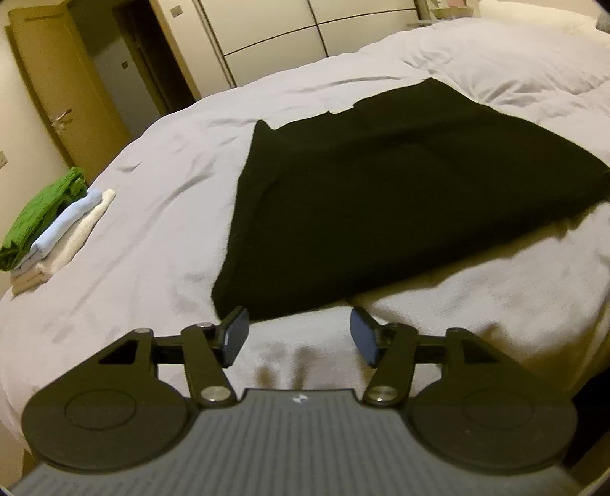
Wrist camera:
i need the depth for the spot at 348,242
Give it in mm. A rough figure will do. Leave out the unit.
235

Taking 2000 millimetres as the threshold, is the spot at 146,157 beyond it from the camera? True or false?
false

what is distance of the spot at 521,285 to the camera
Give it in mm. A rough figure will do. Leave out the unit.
150

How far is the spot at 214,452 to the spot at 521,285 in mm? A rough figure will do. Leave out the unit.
200

